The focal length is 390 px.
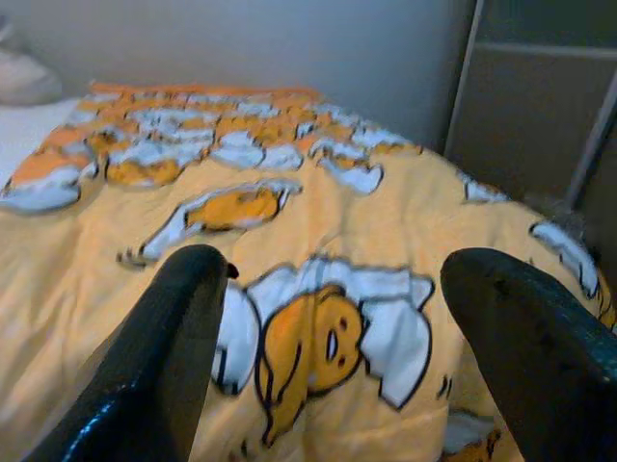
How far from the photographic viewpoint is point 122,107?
1.09m

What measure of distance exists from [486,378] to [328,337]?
312 mm

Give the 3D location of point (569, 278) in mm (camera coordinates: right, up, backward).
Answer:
(315, -60, -472)

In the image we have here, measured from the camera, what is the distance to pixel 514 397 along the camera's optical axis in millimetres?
78

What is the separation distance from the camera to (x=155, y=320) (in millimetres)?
67

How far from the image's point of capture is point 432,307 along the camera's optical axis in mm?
411

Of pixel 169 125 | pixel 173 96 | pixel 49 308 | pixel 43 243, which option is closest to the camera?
pixel 49 308

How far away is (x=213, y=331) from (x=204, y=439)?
0.31 m

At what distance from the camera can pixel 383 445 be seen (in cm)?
37.6

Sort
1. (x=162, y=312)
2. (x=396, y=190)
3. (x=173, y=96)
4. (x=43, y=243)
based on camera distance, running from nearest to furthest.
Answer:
1. (x=162, y=312)
2. (x=43, y=243)
3. (x=396, y=190)
4. (x=173, y=96)

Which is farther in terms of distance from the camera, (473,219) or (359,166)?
(359,166)

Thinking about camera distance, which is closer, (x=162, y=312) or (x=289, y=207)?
(x=162, y=312)

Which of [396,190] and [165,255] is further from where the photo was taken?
[396,190]

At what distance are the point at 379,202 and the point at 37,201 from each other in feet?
1.44

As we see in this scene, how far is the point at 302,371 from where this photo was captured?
1.228ft

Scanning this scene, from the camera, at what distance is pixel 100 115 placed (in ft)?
3.27

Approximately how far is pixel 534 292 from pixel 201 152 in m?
0.74

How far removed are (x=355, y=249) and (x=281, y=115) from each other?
687mm

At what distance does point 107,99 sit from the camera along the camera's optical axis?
1.17 meters

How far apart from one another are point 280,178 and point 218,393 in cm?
36.3

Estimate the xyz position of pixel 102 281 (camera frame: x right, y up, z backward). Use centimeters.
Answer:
(-20.0, -5.1, -38.3)

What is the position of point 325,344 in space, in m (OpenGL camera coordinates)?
(0.017, -0.114, -0.389)

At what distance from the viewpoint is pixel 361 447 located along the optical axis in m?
0.38
